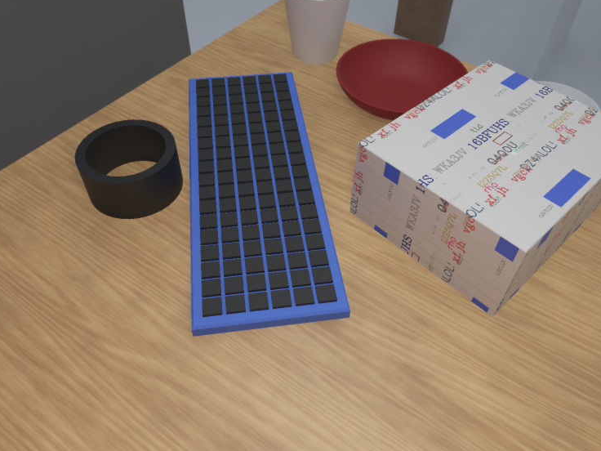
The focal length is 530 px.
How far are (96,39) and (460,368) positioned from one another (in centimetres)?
77.6

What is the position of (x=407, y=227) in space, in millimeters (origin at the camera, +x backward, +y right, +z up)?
(-474, 96, -2)

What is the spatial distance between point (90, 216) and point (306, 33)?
0.350m

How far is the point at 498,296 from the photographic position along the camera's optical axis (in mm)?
432

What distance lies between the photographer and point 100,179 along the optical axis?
19.22 inches

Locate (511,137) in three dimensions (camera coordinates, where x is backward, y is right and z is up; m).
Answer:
(-0.472, 0.188, 0.078)

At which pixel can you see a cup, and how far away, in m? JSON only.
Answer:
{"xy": [316, 19], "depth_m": 0.653}

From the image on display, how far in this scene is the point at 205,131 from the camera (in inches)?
23.07

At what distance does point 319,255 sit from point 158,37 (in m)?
0.697

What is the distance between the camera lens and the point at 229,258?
471mm

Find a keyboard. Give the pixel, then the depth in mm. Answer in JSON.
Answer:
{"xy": [256, 210], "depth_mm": 512}

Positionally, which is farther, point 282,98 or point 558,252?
point 282,98

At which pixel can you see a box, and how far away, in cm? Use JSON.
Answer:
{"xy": [487, 179], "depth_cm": 43.6}

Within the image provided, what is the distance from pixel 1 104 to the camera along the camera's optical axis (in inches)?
31.28

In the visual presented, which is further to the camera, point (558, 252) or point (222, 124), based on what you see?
point (222, 124)

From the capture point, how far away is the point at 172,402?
39.8cm

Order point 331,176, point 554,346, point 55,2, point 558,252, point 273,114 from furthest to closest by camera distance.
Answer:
point 55,2, point 273,114, point 331,176, point 558,252, point 554,346

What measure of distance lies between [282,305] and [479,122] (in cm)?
24.6

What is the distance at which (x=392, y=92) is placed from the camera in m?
0.662

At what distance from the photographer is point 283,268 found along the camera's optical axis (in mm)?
462
